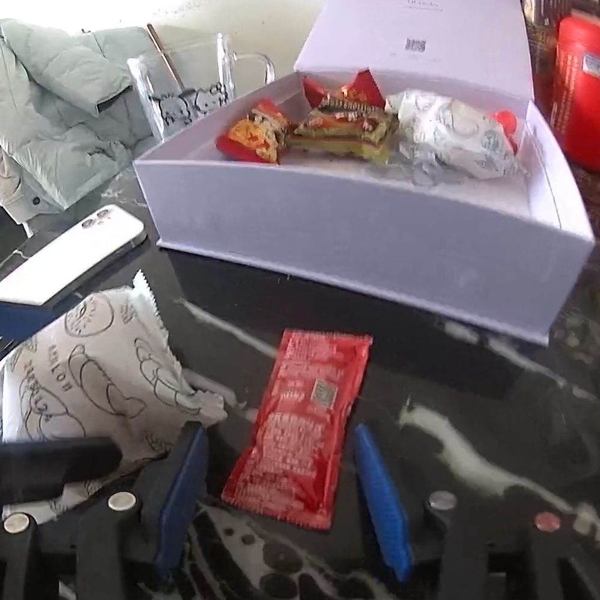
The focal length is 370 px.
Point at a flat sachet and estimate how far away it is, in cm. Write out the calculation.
Location: (302, 429)
Edges: (258, 410), (345, 434)
Apparent size = √((345 - 258)² + (434 - 410)²) = 90 px
True size ≈ 3.4 cm
Distance = focal length · true size / apparent size = 370 · 3.4 / 90 = 14.0 cm
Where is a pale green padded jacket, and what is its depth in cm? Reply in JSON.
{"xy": [43, 96], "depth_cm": 55.2}
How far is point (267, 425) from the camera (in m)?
0.13
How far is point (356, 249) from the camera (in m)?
0.16
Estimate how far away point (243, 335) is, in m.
0.17
